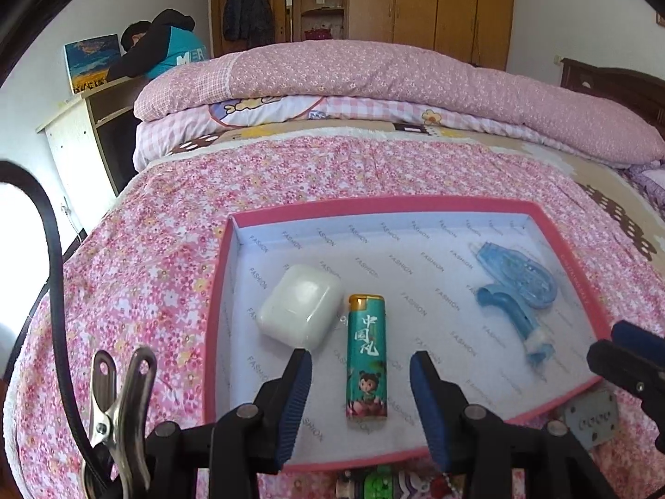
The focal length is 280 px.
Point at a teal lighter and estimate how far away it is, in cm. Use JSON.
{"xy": [368, 361], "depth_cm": 15.8}
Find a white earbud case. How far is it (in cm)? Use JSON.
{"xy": [300, 306], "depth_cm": 16.5}
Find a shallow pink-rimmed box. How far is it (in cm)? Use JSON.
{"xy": [384, 204], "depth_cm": 21.8}
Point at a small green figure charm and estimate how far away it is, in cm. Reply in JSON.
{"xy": [380, 487], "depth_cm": 11.6}
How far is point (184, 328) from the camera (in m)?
0.173
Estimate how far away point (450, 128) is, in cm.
60.1
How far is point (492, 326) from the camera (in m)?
0.188
